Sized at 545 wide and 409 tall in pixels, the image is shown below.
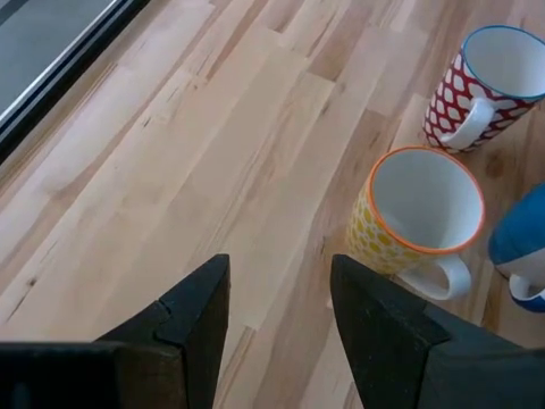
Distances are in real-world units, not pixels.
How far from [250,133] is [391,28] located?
0.250m

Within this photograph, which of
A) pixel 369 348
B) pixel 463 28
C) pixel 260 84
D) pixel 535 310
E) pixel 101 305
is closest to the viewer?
pixel 369 348

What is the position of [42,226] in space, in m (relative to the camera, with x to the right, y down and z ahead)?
(-0.226, 0.022, 0.347)

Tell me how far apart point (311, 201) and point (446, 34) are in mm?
312

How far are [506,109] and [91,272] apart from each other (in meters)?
0.397

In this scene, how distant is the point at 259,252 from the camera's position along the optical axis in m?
0.353

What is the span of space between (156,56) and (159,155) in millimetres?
143

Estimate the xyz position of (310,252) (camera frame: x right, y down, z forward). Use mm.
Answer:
(36, 47, 357)

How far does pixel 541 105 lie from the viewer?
1.486 feet

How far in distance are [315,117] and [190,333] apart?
0.387 m

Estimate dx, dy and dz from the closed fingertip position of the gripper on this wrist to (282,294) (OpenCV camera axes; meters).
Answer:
(0.004, 0.063, 0.229)

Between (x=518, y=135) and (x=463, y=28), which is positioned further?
(x=463, y=28)

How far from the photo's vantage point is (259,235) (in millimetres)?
360

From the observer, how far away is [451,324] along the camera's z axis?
6.8 cm

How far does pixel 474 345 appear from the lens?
0.197 ft

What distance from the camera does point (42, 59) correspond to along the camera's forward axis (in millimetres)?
1499

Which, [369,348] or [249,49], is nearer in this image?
[369,348]

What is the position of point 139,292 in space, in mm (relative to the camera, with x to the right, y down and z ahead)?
(-122, 81, 329)

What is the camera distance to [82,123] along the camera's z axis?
398 millimetres

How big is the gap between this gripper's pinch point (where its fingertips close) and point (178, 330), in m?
0.052

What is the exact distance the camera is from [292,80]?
1.457 feet

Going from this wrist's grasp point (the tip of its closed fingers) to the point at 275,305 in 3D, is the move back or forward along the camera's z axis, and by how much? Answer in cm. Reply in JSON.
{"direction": "forward", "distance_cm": 22.4}

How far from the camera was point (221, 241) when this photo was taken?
0.355 m

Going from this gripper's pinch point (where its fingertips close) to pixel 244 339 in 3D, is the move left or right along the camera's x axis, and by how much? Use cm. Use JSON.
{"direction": "left", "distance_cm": 2.9}

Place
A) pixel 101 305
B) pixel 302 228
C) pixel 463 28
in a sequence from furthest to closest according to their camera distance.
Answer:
pixel 463 28, pixel 302 228, pixel 101 305

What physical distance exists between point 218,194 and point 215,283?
0.297 metres

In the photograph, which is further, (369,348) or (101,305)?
(101,305)
